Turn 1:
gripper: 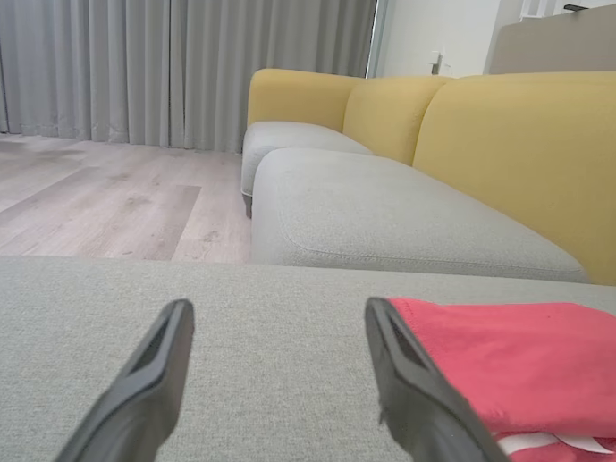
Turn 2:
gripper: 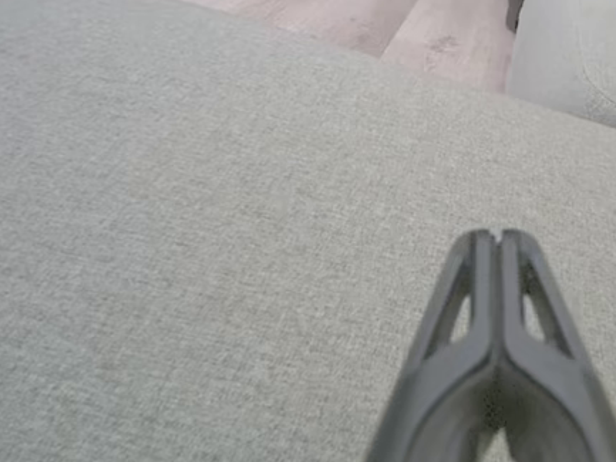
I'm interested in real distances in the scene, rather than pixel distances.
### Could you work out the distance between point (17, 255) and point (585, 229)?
22.2 cm

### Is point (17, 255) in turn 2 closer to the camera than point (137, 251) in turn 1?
yep

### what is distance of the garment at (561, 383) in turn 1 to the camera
26.3 cm

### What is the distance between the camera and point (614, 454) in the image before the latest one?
23.4 cm

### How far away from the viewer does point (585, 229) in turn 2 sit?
30.2 cm

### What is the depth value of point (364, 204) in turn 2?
29.7 cm

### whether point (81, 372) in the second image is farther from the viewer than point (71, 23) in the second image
nope

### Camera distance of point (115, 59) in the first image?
338.1 cm

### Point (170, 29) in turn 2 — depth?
43.6 cm

